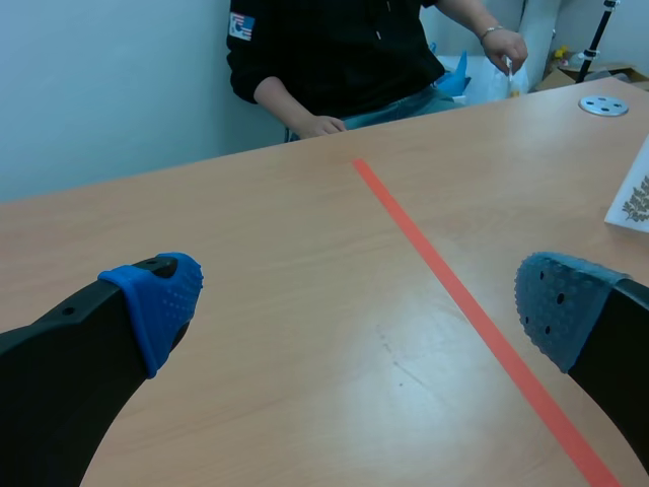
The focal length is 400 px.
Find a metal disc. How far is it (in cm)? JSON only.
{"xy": [598, 106], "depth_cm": 71.6}
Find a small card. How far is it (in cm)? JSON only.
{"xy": [630, 208], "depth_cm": 46.3}
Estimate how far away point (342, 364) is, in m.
0.364
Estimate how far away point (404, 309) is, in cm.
40.6
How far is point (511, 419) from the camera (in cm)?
32.0
